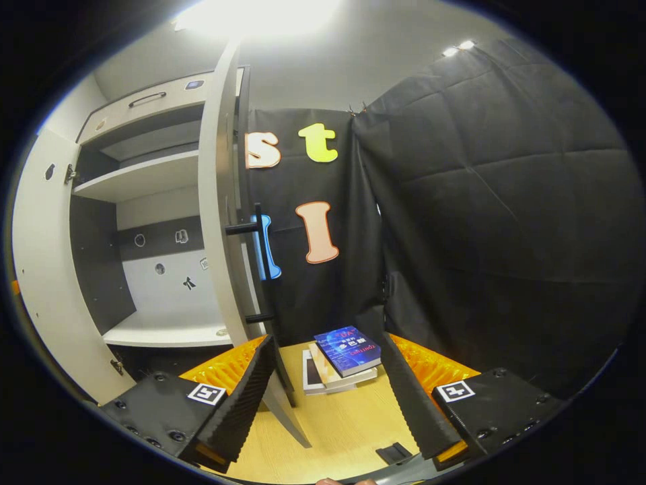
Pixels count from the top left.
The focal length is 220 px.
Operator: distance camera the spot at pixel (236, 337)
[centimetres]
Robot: 15.2 cm.
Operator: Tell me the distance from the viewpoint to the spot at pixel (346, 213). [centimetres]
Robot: 107.2 cm.
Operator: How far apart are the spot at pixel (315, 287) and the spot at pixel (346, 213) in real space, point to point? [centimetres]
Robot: 43.9 cm.
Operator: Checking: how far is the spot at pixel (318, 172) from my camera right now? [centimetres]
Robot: 100.8 cm.
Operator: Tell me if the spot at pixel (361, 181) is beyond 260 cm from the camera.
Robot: No.
